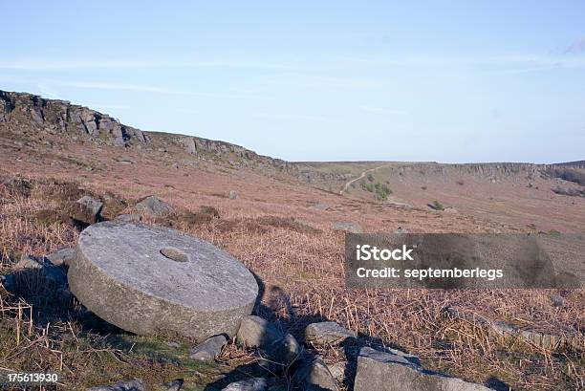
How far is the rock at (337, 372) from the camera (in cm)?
585.5
